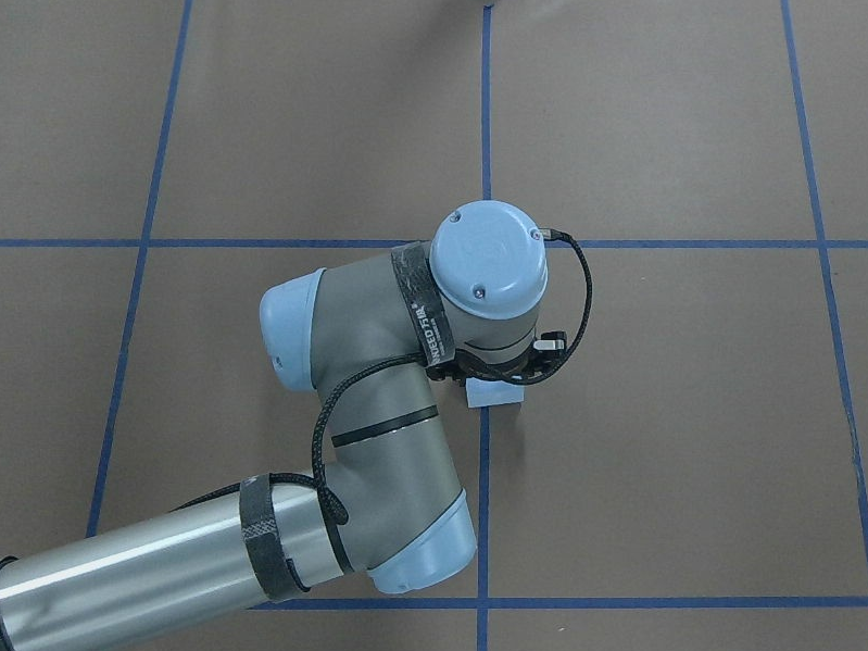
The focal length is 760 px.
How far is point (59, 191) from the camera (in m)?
0.92
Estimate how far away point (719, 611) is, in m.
0.76
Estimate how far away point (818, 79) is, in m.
0.98
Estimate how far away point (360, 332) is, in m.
0.49
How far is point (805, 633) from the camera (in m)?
0.75
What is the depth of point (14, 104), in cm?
95.8
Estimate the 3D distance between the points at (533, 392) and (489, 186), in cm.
26.9
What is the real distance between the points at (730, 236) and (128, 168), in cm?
73.6
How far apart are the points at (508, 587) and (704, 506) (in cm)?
21.9
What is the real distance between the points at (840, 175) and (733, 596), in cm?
52.3
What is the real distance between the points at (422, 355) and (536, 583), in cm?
35.7
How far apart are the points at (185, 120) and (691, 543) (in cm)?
78.4
